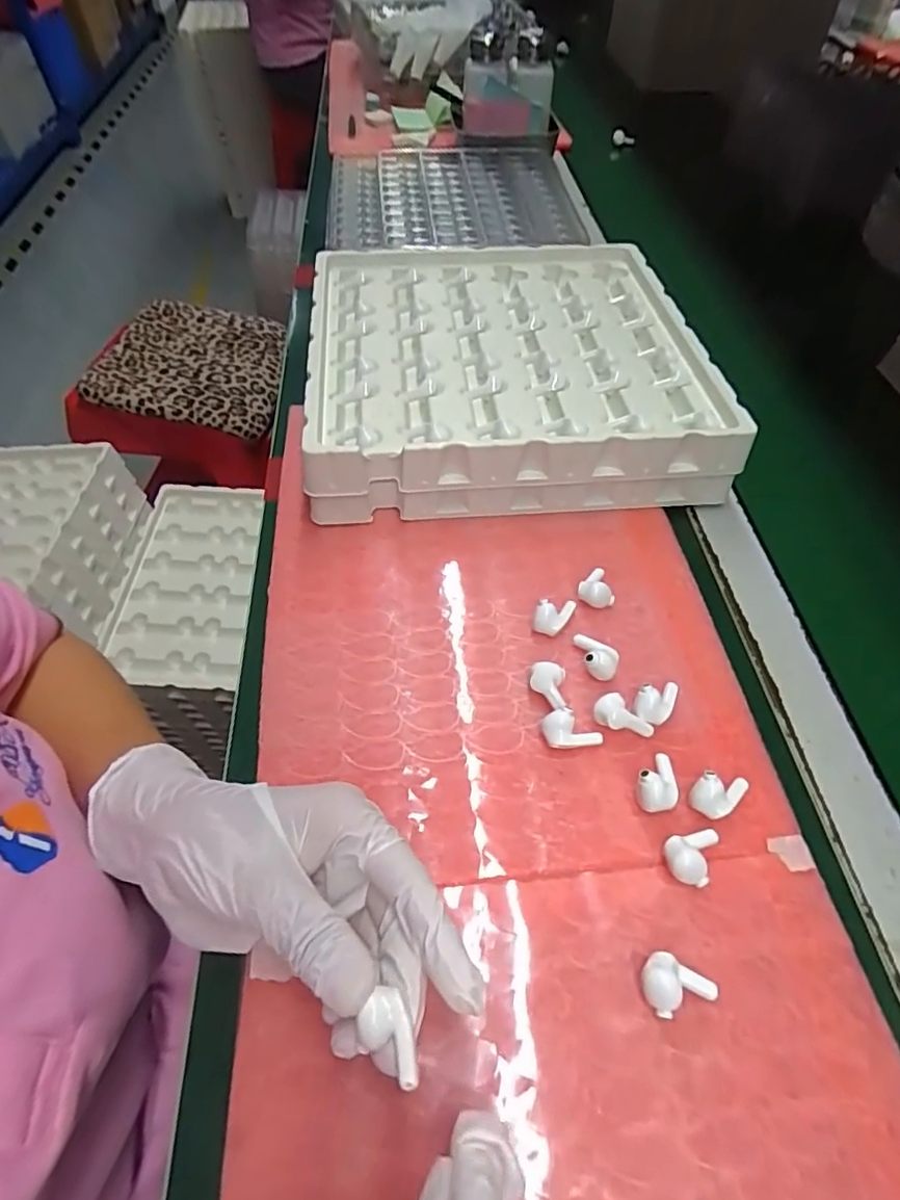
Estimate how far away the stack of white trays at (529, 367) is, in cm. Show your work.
Opposite edges: (302, 442), (755, 425)
Actual size ≈ 35.6 cm
Apparent size = √((755 - 302)² + (442 - 425)²) = 453 px
Focal length ≈ 600 px
Depth = focal length × actual size / apparent size = 600 × 35.6 / 453 = 47.2 cm
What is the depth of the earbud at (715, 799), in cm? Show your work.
Opposite edges: (739, 777), (710, 820)
Actual size ≈ 2.5 cm
Apparent size = √((739 - 710)² + (820 - 777)²) = 52 px
Depth = focal length × actual size / apparent size = 600 × 2.5 / 52 = 28.8 cm
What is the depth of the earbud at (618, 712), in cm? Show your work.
Opposite edges: (604, 694), (648, 738)
Actual size ≈ 3.2 cm
Apparent size = √((648 - 604)² + (738 - 694)²) = 62 px
Depth = focal length × actual size / apparent size = 600 × 3.2 / 62 = 31.0 cm
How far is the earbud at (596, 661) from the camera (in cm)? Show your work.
Opposite edges: (573, 641), (619, 660)
Actual size ≈ 2.8 cm
Apparent size = √((619 - 573)² + (660 - 641)²) = 50 px
Depth = focal length × actual size / apparent size = 600 × 2.8 / 50 = 33.6 cm
